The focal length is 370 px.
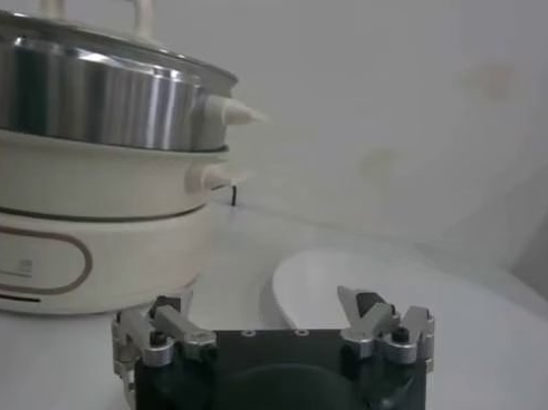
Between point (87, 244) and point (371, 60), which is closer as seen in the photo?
point (87, 244)

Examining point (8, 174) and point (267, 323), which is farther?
point (267, 323)

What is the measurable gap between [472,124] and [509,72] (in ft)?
0.324

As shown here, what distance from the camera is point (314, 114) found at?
0.709 m

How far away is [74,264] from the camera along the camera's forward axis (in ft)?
0.866

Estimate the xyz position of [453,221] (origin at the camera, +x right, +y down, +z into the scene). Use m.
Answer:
(0.339, 0.031, 0.716)

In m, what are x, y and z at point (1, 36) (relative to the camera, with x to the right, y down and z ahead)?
(-0.172, -0.107, 0.220)

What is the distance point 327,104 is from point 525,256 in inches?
18.43

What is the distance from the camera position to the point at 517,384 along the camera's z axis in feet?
1.088

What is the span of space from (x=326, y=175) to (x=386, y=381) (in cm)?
60.5

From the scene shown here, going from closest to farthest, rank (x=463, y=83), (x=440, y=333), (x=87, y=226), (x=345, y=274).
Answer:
(x=87, y=226)
(x=440, y=333)
(x=345, y=274)
(x=463, y=83)

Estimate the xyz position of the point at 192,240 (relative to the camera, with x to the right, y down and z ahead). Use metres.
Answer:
(-0.079, 0.034, 0.353)

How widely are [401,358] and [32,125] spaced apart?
25.6 centimetres

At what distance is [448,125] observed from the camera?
0.685 m

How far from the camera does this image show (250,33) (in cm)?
69.6

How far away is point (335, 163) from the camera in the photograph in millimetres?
719

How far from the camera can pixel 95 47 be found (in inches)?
9.36

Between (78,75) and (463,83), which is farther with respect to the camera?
(463,83)

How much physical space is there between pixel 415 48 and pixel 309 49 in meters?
0.186

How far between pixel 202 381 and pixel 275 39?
2.220ft

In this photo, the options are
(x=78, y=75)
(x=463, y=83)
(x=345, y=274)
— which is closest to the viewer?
(x=78, y=75)

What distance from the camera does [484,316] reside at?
443mm

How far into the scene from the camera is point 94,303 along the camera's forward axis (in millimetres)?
282
